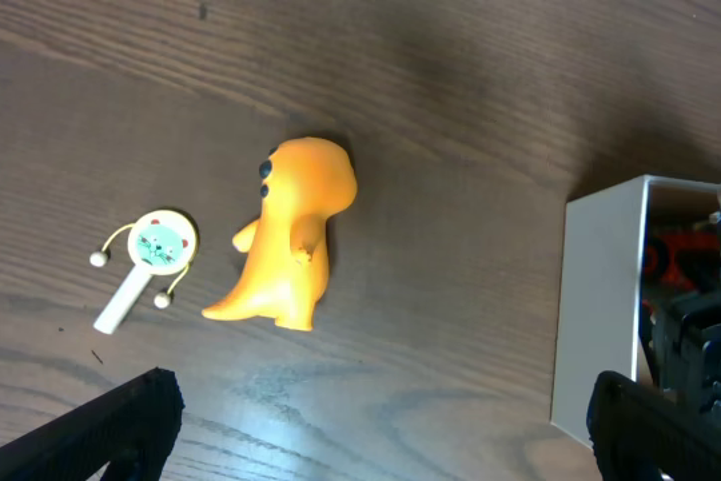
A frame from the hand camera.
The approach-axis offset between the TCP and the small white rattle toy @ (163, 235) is 23.1 cm.
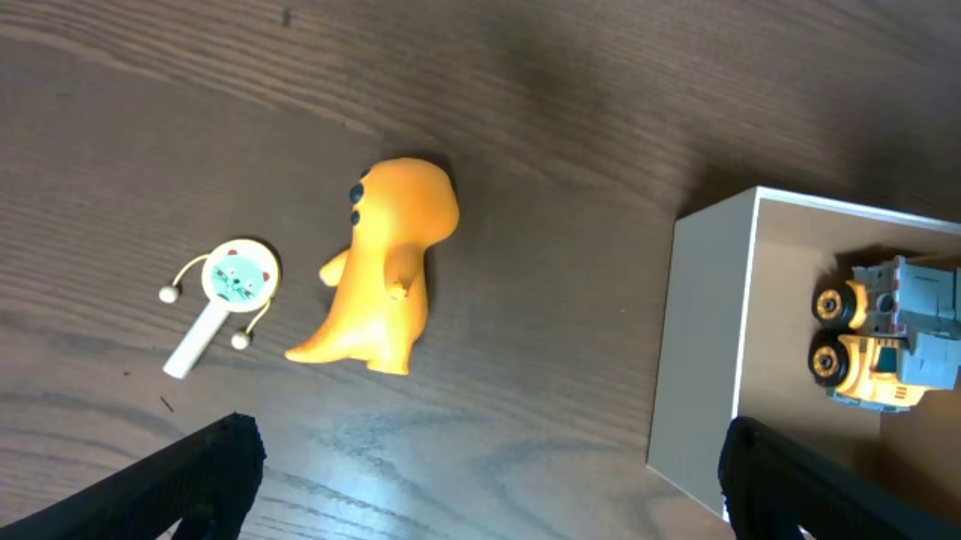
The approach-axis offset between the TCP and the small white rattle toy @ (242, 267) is 23.1 cm.
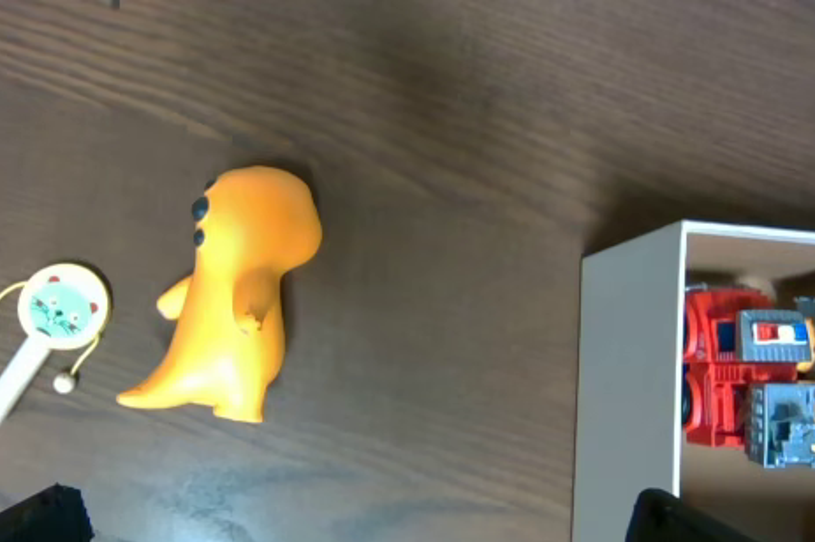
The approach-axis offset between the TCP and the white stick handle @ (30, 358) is 21.2 cm.
